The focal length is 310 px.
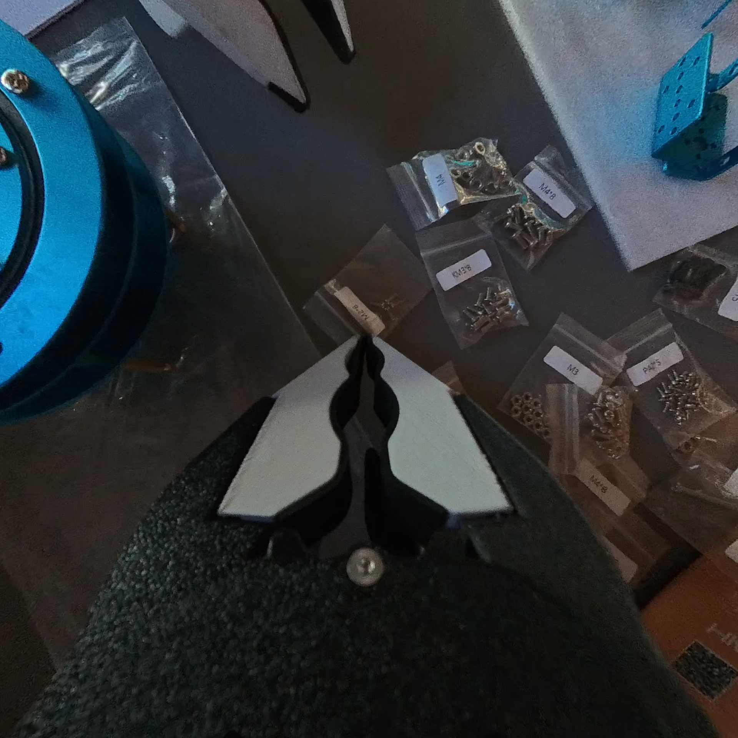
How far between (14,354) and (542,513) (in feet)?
0.43

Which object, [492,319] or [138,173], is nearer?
[138,173]

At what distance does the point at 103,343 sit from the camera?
0.328ft

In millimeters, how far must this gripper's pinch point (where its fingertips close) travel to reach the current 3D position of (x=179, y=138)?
142

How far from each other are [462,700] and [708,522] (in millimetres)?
186

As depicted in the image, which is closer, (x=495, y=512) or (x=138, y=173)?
(x=495, y=512)

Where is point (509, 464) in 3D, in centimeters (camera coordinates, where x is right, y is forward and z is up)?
(3.4, 7.4, -2.3)

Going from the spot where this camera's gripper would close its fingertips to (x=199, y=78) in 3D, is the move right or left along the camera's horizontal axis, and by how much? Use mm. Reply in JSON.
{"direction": "left", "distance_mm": 88}

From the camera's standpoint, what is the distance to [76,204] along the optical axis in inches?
3.20

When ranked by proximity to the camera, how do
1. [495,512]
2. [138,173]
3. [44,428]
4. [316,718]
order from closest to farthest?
1. [316,718]
2. [495,512]
3. [138,173]
4. [44,428]

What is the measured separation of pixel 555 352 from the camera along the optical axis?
15.8cm

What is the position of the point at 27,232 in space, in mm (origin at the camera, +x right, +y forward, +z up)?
(-91, 82, 36)

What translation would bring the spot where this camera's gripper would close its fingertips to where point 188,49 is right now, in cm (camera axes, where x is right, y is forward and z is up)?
(-9.4, 1.0, 15.2)

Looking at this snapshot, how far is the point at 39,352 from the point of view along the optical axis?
0.08 metres

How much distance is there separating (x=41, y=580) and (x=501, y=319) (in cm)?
25.4

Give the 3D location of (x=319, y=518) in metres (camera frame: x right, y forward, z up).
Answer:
(-0.011, 0.071, -0.034)

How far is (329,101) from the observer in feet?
0.54

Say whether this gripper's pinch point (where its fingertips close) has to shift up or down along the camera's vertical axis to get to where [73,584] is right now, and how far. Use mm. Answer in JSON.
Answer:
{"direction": "down", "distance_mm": 116}

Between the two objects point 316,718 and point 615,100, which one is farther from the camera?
point 615,100

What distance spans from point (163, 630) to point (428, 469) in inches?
2.12

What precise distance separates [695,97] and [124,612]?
26.5cm

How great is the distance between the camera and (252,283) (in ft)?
0.51

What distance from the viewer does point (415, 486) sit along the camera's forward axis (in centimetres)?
6.8

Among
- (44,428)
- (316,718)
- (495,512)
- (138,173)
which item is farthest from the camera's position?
(44,428)

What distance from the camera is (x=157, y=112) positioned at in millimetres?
159

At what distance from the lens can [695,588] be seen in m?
0.14

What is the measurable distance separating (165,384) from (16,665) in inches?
5.63
